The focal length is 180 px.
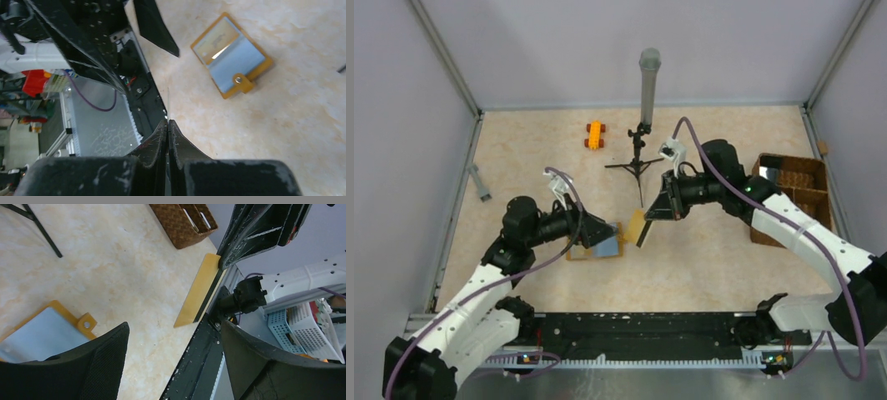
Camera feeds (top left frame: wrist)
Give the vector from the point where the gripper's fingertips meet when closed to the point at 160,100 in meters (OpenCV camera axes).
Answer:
(-0.028, -0.017, 0.315)

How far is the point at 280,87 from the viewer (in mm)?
292

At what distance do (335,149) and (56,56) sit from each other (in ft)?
1.803

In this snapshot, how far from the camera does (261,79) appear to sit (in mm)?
312

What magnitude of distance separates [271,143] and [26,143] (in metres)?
5.061

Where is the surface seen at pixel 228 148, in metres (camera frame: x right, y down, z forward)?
(0.106, 0.094, 0.337)

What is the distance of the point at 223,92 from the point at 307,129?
0.463 ft

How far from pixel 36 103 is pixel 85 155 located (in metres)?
3.603

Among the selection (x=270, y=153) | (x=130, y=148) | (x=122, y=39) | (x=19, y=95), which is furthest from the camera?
(x=19, y=95)

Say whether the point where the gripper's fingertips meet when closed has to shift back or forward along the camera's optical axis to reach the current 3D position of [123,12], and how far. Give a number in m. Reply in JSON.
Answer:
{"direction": "forward", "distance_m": 0.089}

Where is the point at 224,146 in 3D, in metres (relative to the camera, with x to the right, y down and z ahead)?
(0.100, 0.092, 0.343)

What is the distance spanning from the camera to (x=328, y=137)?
0.247 m

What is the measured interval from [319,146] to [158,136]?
27.0 cm

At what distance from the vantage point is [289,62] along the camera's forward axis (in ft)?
0.941

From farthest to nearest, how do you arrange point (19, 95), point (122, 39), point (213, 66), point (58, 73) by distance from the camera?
point (19, 95)
point (58, 73)
point (122, 39)
point (213, 66)

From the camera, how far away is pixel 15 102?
10.335ft

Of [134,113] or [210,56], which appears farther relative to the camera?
[134,113]

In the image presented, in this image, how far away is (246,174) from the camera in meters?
0.032

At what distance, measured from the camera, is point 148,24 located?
22.2 cm

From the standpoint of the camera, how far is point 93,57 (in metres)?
0.172

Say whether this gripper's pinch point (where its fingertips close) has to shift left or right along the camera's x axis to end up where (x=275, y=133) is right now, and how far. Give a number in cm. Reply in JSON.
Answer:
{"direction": "right", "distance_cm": 17.3}

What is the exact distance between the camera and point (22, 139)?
391.0 centimetres

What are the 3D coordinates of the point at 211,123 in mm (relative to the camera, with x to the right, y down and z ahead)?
(79, 50, 366)

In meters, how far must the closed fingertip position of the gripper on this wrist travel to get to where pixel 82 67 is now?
0.133

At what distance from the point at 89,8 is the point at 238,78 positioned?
24.0 centimetres

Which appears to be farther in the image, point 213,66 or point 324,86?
point 213,66

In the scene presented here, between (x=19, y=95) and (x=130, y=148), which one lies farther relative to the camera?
(x=19, y=95)
